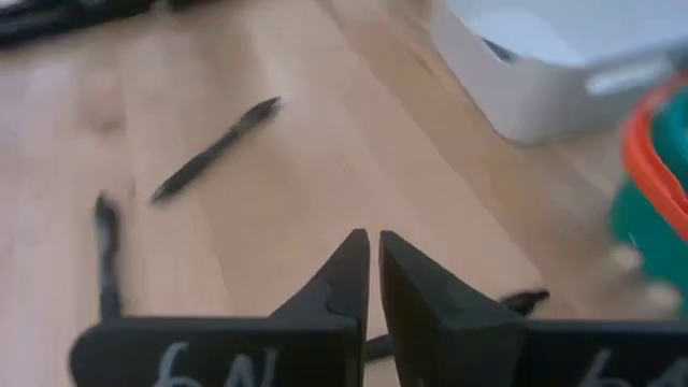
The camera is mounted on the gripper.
How far is the black pen at (x=522, y=302) located from the point at (x=490, y=249)? 1.4 in.
Straight-line distance, the point at (x=509, y=259) to the point at (x=88, y=70)? 17.4 in.
Need depth of the point at (x=490, y=249) from the camera. 9.0 in.
depth of the black pen at (x=522, y=302) 8.2 in.
